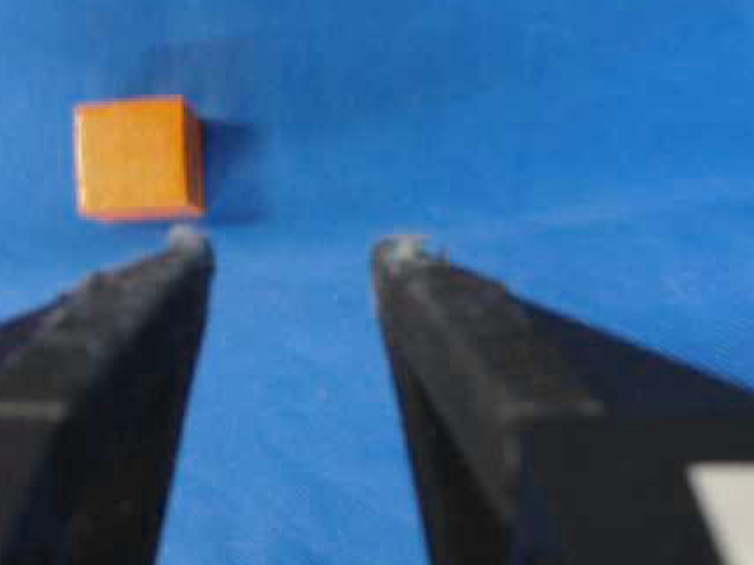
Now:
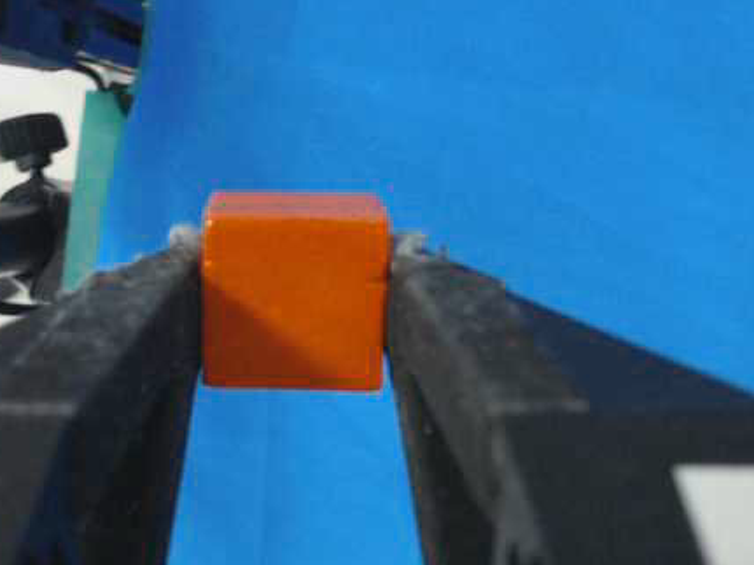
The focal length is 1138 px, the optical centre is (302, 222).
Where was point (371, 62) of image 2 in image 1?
out of view
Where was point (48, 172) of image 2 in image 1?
out of view
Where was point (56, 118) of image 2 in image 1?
out of view
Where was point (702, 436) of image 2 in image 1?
on the gripper
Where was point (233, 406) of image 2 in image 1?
out of view
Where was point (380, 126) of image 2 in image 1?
out of view
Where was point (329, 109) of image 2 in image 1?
out of view
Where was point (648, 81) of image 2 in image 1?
out of view
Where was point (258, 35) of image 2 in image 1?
out of view
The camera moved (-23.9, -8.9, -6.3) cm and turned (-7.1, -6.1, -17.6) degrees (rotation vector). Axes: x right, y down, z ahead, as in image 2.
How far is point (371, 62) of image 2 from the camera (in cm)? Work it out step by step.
Same point in image 1: out of view, so can't triangulate
Depth by eye ≈ 37.2 cm
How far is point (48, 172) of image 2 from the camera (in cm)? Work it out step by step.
Same point in image 1: out of view, so can't triangulate
Depth by eye ≈ 40.6 cm
